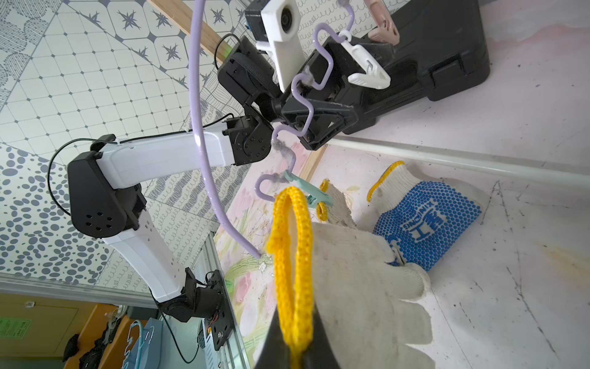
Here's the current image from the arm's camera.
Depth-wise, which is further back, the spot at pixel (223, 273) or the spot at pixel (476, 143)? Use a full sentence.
Between the spot at pixel (476, 143) and the spot at pixel (223, 273), the one that lies farther from the camera is the spot at pixel (223, 273).
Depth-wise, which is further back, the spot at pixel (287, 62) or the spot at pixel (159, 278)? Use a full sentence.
Between the spot at pixel (159, 278) and the spot at pixel (287, 62), the one that lies farther from the camera is the spot at pixel (159, 278).
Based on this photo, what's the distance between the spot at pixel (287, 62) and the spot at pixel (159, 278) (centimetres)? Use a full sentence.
The Euclidean distance from the spot at pixel (287, 62) to the spot at pixel (159, 278) measures 44.4 centimetres.
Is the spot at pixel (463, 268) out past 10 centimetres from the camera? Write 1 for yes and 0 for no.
1
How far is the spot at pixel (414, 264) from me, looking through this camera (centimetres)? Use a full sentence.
The spot at pixel (414, 264) has a depth from the camera of 23.3 centimetres.
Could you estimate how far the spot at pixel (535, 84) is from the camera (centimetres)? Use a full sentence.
Relative to the camera, the spot at pixel (535, 84) sits at a depth of 23.6 centimetres.
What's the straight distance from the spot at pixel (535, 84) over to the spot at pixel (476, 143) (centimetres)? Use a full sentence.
Between the spot at pixel (535, 84) and the spot at pixel (476, 143), the distance is 8.1 centimetres.
